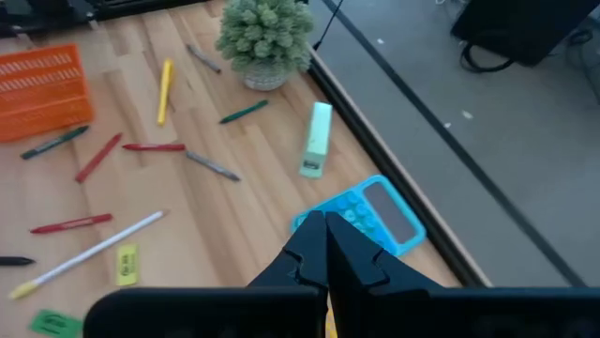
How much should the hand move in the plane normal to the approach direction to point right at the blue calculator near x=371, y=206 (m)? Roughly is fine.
Move 0.09 m to the right and 0.13 m down.

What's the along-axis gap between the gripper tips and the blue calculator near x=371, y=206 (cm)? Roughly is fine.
About 28 cm along the axis.

